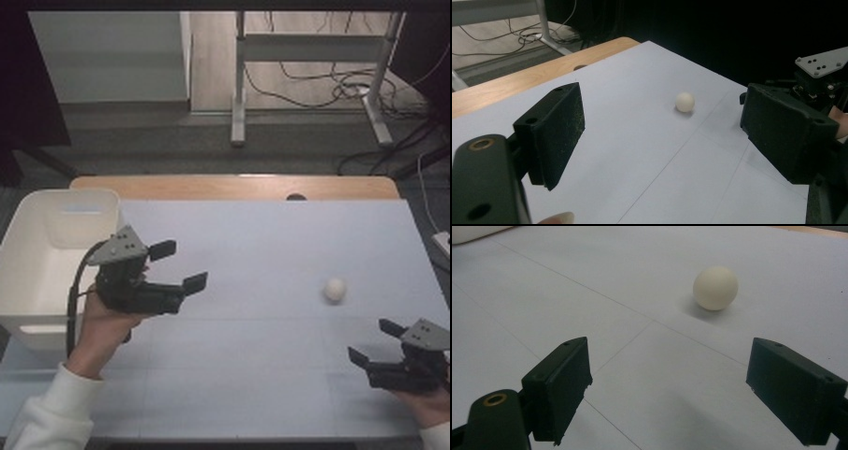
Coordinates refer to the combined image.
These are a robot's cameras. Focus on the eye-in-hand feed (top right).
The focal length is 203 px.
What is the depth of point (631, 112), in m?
0.397
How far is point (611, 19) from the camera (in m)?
1.739
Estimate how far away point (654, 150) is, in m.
0.336
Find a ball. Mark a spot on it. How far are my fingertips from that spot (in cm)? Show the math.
Where the fingertips would meet: pixel (658, 103), depth ≈ 10.8 cm
Ball: pixel (685, 102), depth ≈ 39.5 cm
Ahead = object depth − fingertip depth = 39.5 − 10.8 = 28.7 cm
Right of the fingertips ≈ 6.4 cm
Down from the fingertips ≈ -1.5 cm
Straight-line distance = √(ahead² + right² + down²) = √(28.7² + 6.4² + (-1.5)²) = 29.4 cm
